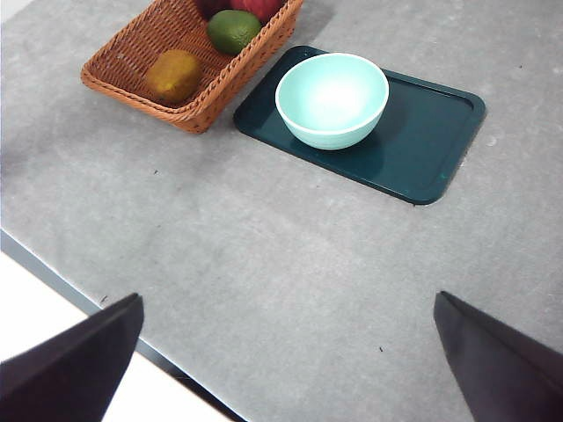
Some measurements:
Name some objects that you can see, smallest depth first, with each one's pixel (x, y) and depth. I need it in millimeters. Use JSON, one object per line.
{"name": "dark green tray", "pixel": [424, 130], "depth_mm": 451}
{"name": "mint green bowl", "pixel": [329, 101], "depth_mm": 475}
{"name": "yellow fruit", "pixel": [176, 74], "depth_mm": 485}
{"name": "yellow fruit", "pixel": [229, 31], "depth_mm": 506}
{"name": "brown wicker basket", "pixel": [117, 70], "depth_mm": 528}

